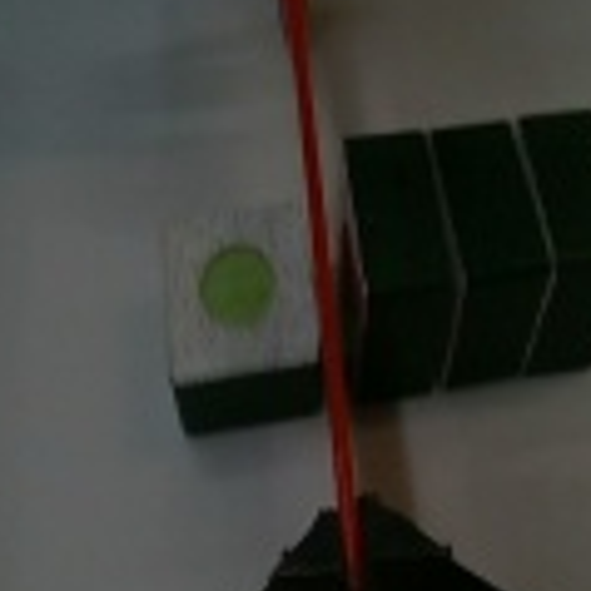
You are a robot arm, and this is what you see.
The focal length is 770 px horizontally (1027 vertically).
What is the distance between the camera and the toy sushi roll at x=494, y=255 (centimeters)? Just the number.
17.3
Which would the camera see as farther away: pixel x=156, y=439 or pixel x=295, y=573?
pixel x=156, y=439
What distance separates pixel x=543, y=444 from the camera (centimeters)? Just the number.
19.7
